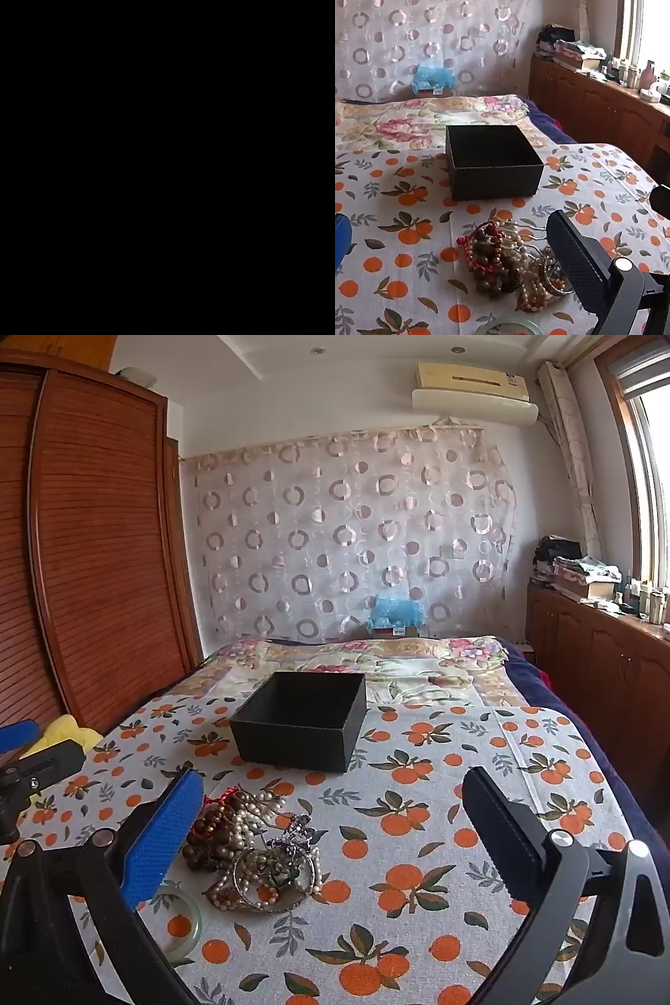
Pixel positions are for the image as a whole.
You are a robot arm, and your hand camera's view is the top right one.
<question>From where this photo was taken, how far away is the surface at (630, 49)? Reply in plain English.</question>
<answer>In camera coordinates, the surface at (630, 49) has a depth of 174.8 cm.</answer>
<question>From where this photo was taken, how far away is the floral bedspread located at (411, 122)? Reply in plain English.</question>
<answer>In camera coordinates, the floral bedspread located at (411, 122) has a depth of 118.9 cm.</answer>
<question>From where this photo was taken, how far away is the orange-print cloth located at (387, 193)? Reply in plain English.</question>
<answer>In camera coordinates, the orange-print cloth located at (387, 193) has a depth of 32.1 cm.</answer>
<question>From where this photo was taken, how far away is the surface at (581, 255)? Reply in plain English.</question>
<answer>In camera coordinates, the surface at (581, 255) has a depth of 8.6 cm.</answer>
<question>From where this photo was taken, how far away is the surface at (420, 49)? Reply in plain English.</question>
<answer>In camera coordinates, the surface at (420, 49) has a depth of 185.5 cm.</answer>
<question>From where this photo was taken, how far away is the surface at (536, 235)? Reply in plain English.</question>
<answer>In camera coordinates, the surface at (536, 235) has a depth of 30.8 cm.</answer>
